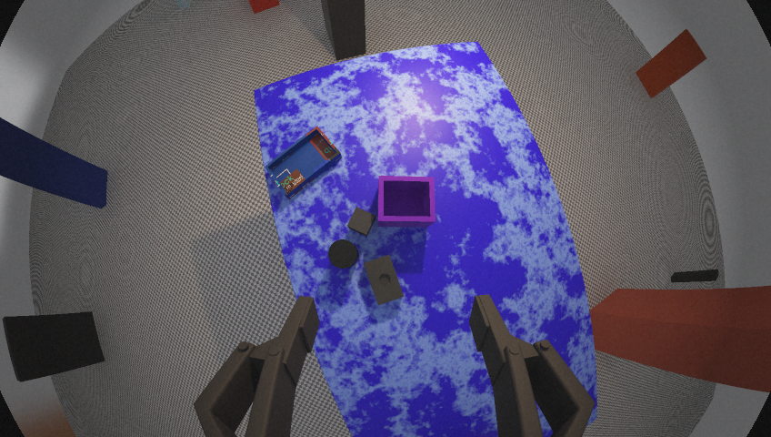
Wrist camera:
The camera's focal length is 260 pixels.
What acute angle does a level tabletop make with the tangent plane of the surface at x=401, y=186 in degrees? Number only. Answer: 89
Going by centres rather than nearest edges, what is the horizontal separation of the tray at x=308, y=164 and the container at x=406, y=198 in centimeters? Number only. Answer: 21.2
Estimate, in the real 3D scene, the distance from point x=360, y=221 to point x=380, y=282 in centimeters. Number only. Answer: 11.0
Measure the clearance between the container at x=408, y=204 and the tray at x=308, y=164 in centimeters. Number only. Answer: 9.3
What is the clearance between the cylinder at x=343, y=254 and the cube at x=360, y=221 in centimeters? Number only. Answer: 2.3
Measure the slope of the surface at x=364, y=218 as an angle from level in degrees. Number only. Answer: 0
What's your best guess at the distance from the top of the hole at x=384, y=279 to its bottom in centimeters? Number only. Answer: 0.5
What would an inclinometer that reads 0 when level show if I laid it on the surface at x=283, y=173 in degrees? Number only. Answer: 0
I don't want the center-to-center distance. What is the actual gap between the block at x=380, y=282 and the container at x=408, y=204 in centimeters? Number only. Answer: 5.2
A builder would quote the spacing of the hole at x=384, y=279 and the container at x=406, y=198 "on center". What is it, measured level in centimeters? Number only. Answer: 13.7
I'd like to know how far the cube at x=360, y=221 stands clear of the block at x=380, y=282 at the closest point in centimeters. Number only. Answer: 4.4
